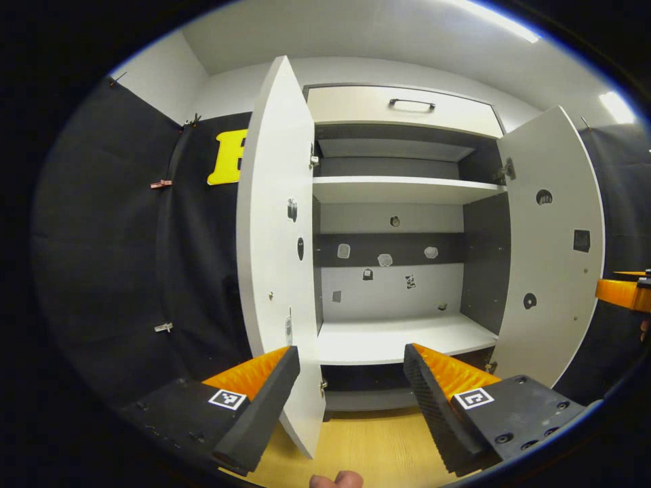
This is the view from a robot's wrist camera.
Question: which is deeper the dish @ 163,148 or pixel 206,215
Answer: not in frame

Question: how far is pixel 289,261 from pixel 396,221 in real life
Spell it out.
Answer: fifty-one centimetres

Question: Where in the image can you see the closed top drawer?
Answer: 403,108

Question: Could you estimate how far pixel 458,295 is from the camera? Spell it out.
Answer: sixty-eight centimetres

